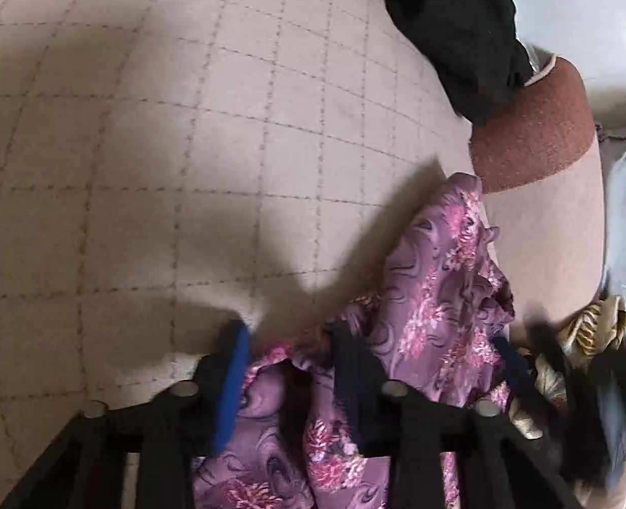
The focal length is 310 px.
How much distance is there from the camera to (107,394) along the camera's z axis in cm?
9.3

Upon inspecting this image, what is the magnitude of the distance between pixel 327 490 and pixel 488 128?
0.416 meters

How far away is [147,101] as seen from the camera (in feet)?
0.344

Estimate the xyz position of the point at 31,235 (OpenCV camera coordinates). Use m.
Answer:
(-0.100, -0.006, 0.077)

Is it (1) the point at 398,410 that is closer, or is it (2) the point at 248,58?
(1) the point at 398,410

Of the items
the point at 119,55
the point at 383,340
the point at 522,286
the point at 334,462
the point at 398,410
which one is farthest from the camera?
the point at 522,286

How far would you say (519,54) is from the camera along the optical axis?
0.241 m

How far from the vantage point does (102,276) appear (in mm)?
96

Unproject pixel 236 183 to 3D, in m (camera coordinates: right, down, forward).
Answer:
(-0.035, -0.032, 0.134)

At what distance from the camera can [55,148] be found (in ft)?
0.268

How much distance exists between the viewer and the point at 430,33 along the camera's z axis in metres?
0.196

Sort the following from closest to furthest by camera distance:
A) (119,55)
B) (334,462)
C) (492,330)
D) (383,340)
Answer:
(119,55) → (334,462) → (383,340) → (492,330)

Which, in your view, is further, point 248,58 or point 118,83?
point 248,58

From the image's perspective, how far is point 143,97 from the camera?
0.104m

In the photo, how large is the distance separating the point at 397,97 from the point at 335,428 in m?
0.236

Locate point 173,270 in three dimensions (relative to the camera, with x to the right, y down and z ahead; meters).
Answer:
(-0.056, 0.007, 0.115)

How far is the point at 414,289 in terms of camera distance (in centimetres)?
17.0

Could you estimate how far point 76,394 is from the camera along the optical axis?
0.084 metres

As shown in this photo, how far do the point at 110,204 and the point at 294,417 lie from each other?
123mm

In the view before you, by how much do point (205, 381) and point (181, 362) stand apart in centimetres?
4.1

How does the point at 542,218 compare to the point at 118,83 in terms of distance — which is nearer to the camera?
the point at 118,83

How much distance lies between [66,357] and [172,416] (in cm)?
5.9

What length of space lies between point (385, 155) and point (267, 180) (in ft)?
0.344
